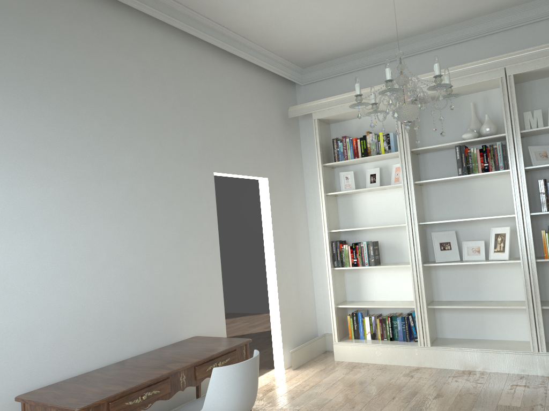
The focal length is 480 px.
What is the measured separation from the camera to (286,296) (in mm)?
5086

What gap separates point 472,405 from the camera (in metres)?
3.54

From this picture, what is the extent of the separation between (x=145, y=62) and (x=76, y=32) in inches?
23.7

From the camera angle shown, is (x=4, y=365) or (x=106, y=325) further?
(x=106, y=325)

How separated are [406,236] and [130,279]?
2.99m

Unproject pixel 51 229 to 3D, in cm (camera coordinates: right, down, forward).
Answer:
(-135, 15, 288)

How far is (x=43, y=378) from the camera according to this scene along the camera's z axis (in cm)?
274

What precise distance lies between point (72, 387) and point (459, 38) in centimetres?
454

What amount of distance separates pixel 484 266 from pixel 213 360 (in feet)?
9.73

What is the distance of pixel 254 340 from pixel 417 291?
266 centimetres

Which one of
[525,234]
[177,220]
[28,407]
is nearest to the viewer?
[28,407]

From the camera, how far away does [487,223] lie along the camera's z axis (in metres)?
4.66

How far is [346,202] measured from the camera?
5443 millimetres

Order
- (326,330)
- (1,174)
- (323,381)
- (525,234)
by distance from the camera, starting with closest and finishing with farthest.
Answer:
1. (1,174)
2. (525,234)
3. (323,381)
4. (326,330)

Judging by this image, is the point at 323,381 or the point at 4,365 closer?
the point at 4,365

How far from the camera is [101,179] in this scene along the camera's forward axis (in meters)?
3.23

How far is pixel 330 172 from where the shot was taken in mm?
5429

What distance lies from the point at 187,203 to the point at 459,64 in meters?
3.07

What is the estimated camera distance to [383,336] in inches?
196

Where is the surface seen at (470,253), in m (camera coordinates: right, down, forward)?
(1.90, 0.47, 4.61)

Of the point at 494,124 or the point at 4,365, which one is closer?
the point at 4,365

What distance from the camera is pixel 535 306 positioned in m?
4.10

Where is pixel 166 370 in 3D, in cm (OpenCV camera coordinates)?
(-63, 96, 276)
